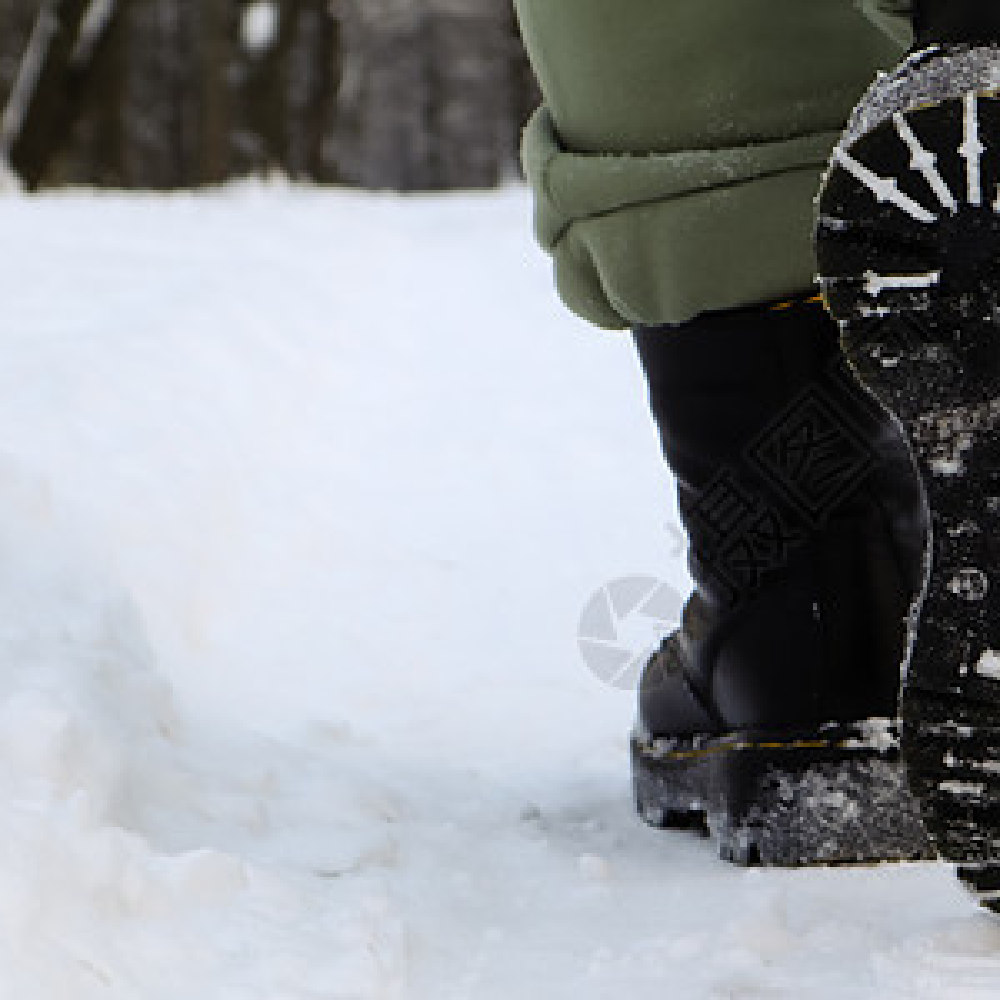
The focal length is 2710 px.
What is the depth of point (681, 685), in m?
0.988
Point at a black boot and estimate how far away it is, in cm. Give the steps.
Location: (781, 598)
Edge pixels: (768, 311), (795, 858)
Span in pixels = sqrt((795 - 768)^2 + (858 - 311)^2) = 548 px
Actual span ≈ 19.0 cm
Depth = focal length * actual span / span in pixels = 2710 * 19.0 / 548 = 94.0 cm
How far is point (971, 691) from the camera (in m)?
0.779
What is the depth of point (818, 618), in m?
0.938
